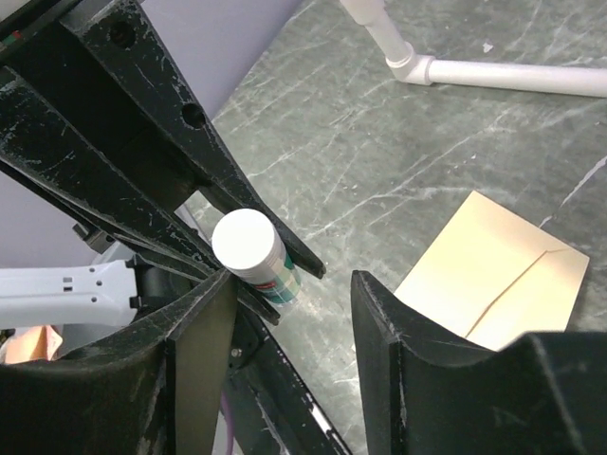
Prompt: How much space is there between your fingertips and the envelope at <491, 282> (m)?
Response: Roughly 0.319 m.

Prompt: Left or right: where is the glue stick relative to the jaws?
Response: Left, that's it.

